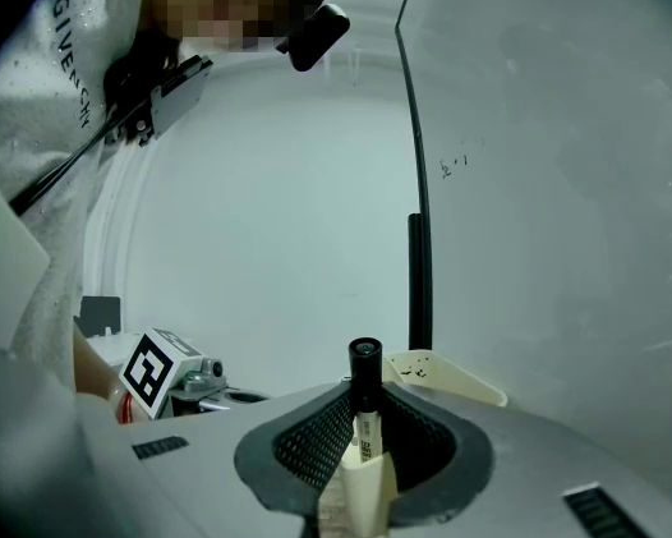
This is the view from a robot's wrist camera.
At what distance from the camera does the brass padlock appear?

I'd need a view that shows the brass padlock, and this one doesn't.

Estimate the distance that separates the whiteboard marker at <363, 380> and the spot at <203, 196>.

about 1.83 m

